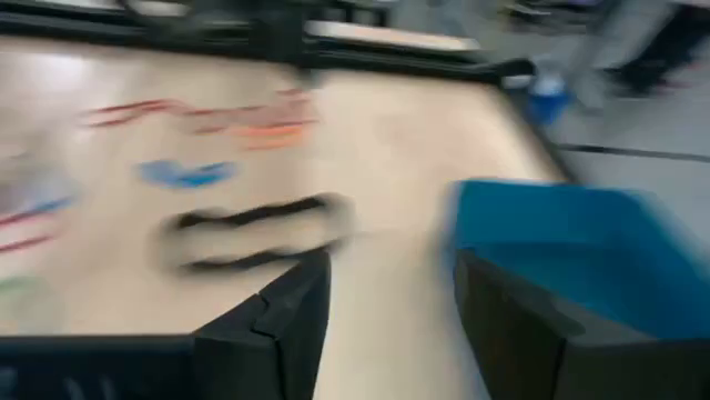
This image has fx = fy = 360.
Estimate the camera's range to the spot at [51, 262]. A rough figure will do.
Approx. 26 cm
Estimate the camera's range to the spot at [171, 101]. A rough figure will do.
Approx. 42 cm
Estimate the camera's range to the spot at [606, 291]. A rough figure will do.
Approx. 32 cm
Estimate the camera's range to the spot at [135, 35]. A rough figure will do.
Approx. 47 cm
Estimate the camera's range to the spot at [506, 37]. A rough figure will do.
Approx. 278 cm
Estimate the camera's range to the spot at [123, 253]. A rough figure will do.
Approx. 27 cm
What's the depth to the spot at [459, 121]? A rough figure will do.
Approx. 49 cm
